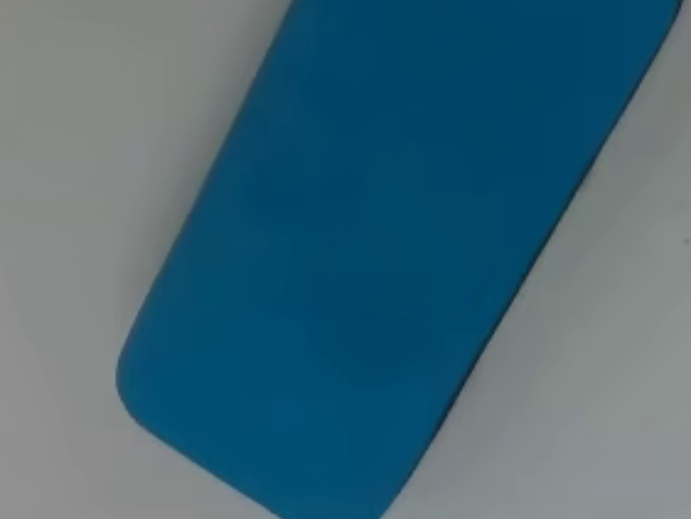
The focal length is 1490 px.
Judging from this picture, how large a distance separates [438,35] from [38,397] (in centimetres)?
10.9

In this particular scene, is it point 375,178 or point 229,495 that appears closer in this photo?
point 375,178

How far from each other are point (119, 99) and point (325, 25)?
49 millimetres

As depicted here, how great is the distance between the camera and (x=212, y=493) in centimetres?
27.3

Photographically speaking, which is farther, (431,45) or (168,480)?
(168,480)

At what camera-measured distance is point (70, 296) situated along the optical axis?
0.887 ft

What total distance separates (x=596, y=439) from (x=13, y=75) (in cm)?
11.7

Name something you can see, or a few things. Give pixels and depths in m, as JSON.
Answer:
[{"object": "flat blue rounded-rectangle eraser", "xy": [399, 170], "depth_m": 0.226}]

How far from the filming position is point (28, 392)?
0.914 ft

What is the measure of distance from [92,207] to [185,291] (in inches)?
1.19

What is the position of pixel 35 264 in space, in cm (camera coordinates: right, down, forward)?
(-5.5, 0.1, 27.1)

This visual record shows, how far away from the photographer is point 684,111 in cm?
22.7

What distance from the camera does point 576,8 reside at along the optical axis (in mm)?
213

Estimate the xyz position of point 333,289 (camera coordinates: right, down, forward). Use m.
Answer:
(-0.002, 0.005, 0.235)

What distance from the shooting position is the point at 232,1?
0.245 metres

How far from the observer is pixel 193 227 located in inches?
9.48

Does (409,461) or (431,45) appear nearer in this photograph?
(431,45)

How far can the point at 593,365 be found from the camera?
24.3cm
